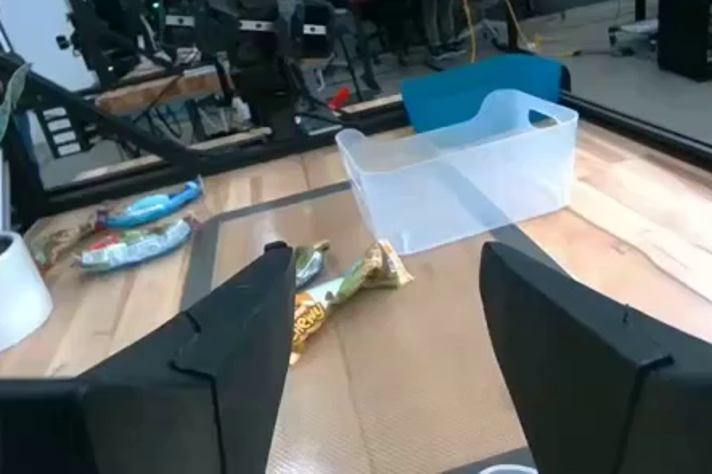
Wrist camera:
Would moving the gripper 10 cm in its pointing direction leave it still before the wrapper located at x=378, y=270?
yes
